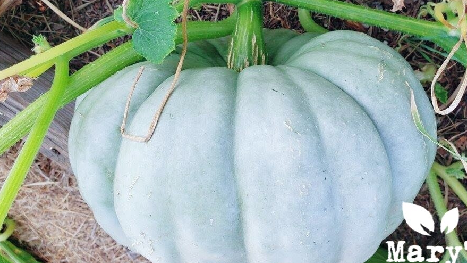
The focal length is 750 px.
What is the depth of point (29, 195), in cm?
97.7
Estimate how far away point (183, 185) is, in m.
0.600
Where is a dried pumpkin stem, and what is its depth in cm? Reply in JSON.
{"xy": [171, 87], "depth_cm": 62.9}
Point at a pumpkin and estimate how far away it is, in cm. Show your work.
Location: (256, 160)
Edges: (79, 182), (433, 133)
Size in the image = sqrt((433 - 79)**2 + (182 - 133)**2) = 357 px
Real size ~ 29.4 cm
Distance from the camera = focal length * real size / size in the image = 750 * 29.4 / 357 = 61.8 cm
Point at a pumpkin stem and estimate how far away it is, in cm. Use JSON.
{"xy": [247, 32], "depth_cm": 70.0}
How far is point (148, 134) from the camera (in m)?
0.612
